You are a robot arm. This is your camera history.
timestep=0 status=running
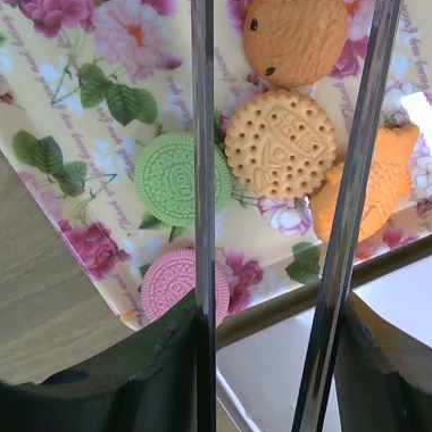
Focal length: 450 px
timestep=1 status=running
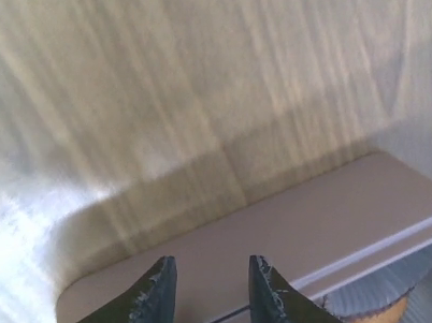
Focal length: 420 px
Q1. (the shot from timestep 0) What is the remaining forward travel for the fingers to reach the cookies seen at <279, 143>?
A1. ~0.071 m

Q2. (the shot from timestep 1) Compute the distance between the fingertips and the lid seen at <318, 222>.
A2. ~0.054 m

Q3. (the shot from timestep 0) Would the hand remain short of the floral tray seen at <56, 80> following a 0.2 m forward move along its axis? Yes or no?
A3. no

